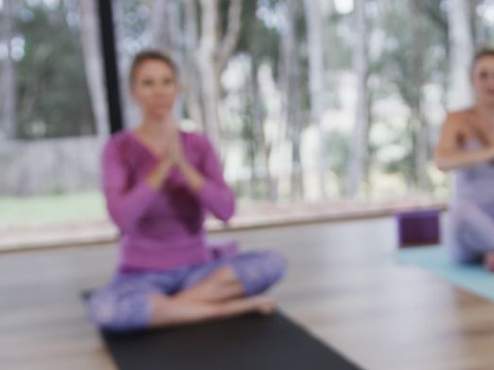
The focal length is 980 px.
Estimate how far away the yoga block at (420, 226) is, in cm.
413.3
